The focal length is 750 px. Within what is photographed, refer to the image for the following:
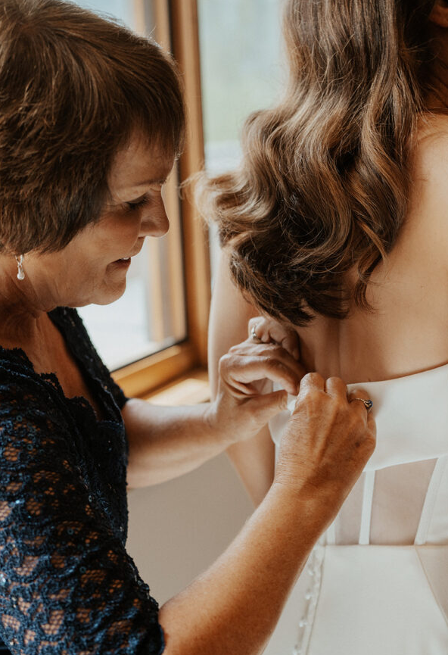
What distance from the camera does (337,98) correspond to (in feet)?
3.31

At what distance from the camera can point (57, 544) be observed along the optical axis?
74 cm

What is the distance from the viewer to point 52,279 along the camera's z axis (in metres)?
0.97

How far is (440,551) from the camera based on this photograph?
3.80 ft

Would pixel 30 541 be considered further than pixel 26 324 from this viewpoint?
No

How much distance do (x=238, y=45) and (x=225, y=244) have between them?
4.32ft

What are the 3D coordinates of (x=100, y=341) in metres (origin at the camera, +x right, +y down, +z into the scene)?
(-0.34, 0.04, 2.03)

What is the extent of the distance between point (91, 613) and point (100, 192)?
18.1 inches

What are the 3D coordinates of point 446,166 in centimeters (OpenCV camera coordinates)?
(27, -19, 91)

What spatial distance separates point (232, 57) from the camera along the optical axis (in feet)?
7.51

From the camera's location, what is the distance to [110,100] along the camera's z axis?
83 cm

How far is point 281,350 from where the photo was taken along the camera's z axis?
1187 millimetres

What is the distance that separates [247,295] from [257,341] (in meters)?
0.08

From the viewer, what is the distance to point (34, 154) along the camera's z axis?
2.65ft

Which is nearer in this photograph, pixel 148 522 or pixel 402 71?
pixel 402 71

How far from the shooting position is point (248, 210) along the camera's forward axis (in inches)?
45.0

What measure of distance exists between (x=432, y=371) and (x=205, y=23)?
1.54 metres

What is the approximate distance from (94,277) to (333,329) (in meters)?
0.39

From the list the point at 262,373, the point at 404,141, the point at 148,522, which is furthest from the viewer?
the point at 148,522

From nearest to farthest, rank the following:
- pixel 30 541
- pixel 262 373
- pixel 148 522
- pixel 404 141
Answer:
pixel 30 541 < pixel 404 141 < pixel 262 373 < pixel 148 522

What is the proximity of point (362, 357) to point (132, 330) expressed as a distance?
3.72ft

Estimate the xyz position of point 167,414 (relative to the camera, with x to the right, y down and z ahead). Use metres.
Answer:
(-0.11, 0.17, 1.42)

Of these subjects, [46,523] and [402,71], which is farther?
[402,71]
